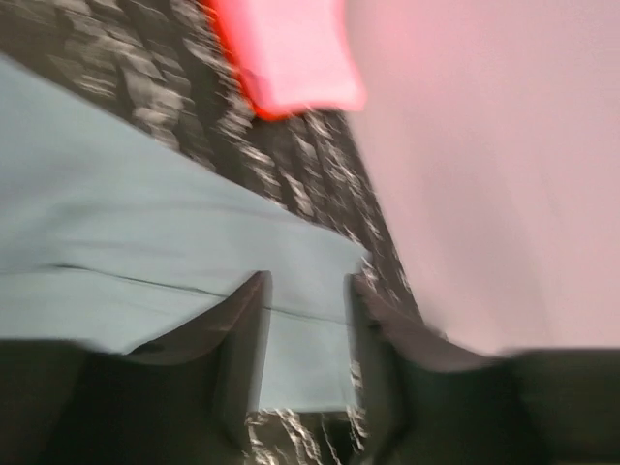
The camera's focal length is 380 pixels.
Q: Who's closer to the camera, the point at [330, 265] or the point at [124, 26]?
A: the point at [124, 26]
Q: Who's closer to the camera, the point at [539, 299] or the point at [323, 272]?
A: the point at [323, 272]
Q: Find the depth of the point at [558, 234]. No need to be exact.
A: around 24 inches
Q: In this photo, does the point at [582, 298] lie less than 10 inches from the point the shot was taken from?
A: no
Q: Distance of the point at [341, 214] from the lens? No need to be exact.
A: around 24 inches
